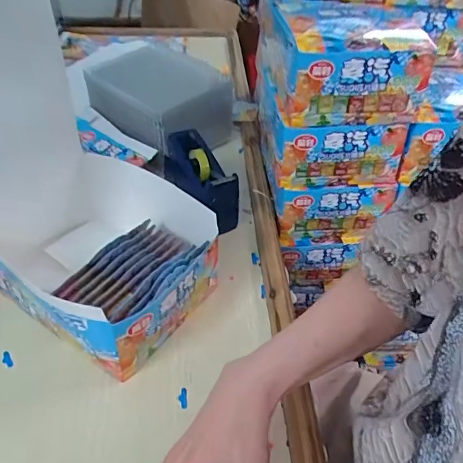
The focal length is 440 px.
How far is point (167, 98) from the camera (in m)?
0.69
